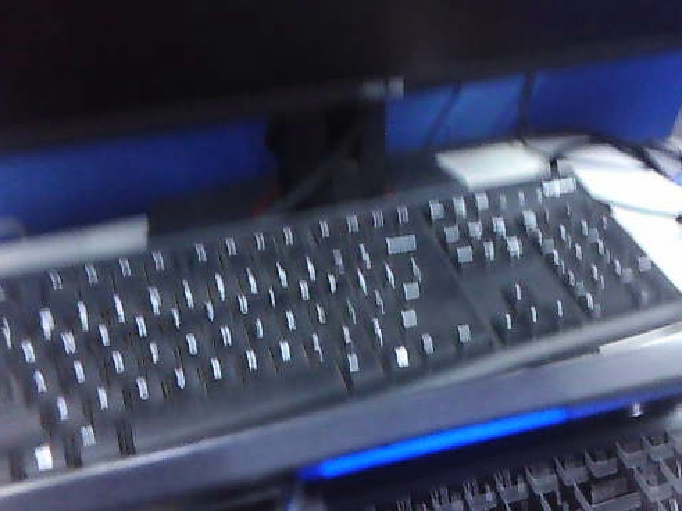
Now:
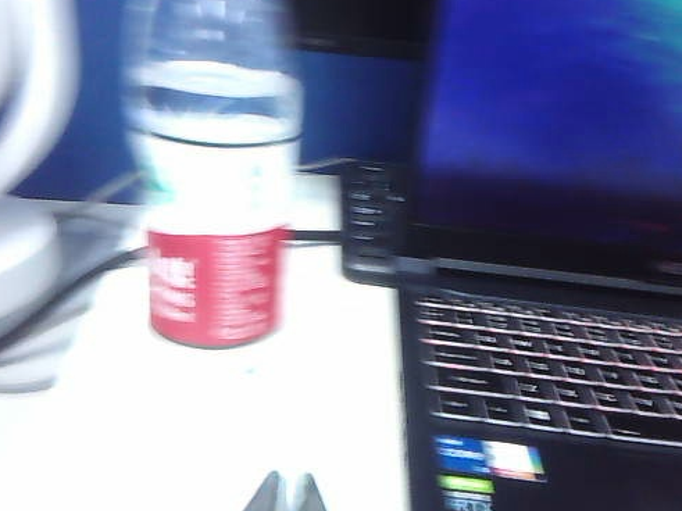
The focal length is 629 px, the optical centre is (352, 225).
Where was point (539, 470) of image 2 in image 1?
out of view
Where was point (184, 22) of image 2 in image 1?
out of view
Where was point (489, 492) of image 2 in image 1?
out of view
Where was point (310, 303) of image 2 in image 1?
out of view
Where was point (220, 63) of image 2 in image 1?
out of view
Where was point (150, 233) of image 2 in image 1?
out of view
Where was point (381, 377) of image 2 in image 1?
out of view
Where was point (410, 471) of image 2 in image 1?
out of view
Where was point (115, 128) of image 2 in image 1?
out of view
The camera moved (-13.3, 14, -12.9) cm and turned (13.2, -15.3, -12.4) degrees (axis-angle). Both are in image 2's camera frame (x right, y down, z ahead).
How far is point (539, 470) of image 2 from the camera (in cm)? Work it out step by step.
Match in image 1: out of view, so can't triangulate
Depth ≈ 25.3 cm
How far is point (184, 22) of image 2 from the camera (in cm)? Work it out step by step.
Match in image 1: out of view, so can't triangulate
Depth ≈ 23.0 cm
